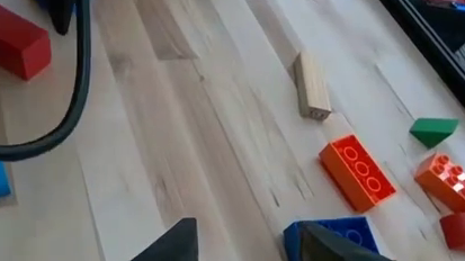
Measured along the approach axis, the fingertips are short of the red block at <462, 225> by 7.3 inches.
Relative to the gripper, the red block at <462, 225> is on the right.
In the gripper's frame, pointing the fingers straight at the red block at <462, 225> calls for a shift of 8.0 inches right and 3.9 inches down.
